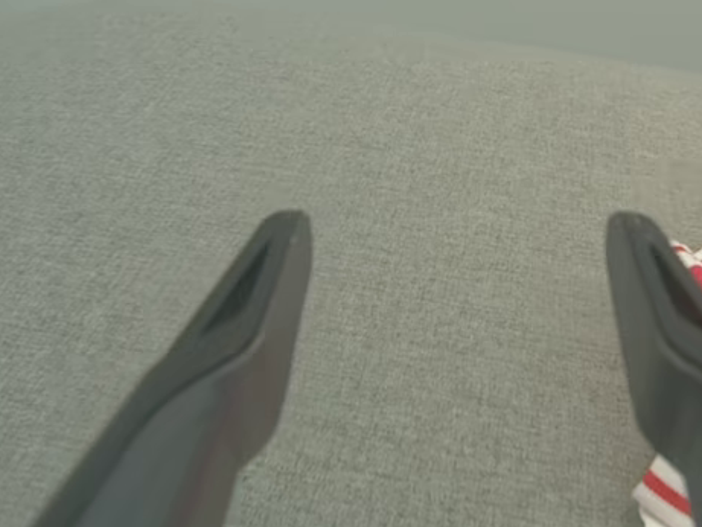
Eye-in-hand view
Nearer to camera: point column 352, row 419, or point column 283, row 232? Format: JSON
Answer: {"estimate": "point column 283, row 232"}
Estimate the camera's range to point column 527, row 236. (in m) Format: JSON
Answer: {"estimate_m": 0.267}
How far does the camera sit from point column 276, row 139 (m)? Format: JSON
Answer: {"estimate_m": 0.315}
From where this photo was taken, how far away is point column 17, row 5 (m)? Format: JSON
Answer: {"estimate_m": 0.832}
